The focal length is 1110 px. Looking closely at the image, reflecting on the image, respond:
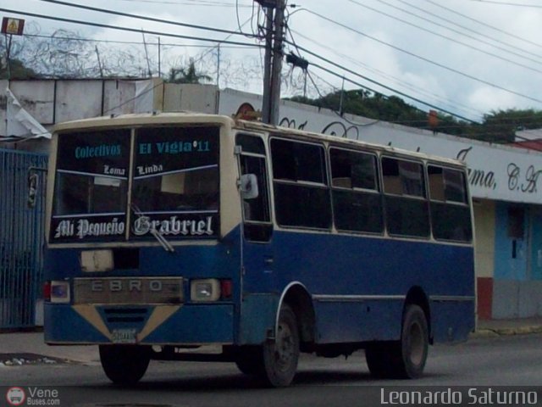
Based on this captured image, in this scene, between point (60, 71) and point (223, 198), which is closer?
point (223, 198)

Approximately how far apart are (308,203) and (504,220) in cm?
2122

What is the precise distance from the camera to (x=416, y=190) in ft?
53.5

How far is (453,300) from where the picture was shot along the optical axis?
17.1m

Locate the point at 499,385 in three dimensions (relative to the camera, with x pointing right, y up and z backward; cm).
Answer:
(293, -233, -1427)

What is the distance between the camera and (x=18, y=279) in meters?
19.9

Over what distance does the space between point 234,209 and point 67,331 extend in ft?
7.85

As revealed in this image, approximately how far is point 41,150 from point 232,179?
1057cm

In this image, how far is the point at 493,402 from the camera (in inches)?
491

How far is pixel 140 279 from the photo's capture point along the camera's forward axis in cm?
1242

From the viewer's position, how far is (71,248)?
1283cm

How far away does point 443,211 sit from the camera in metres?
16.9

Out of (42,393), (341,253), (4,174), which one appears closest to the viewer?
(42,393)

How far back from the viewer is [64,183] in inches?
518

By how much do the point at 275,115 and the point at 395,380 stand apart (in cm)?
736

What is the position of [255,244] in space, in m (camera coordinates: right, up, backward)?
(-0.18, -0.47, -12.60)

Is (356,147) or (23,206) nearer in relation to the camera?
(356,147)

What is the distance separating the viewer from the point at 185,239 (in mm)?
12344

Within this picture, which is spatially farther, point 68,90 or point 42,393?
point 68,90

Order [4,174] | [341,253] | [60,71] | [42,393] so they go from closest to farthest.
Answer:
[42,393], [341,253], [4,174], [60,71]

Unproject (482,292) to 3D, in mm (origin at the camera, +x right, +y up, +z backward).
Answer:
(6083, -2572, -32031)

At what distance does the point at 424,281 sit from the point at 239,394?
15.3 ft

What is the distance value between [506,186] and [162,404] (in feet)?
73.6
